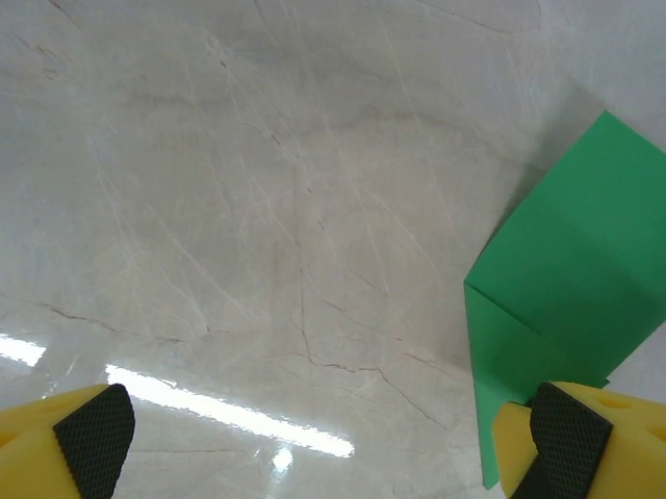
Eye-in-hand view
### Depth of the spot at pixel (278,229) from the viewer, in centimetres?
16.6 cm

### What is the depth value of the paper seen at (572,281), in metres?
0.215 m

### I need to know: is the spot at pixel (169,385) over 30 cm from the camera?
Nope

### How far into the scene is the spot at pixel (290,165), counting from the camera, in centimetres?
16.3 cm

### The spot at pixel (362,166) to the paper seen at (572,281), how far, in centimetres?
13.4 cm

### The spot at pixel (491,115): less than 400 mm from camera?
Yep

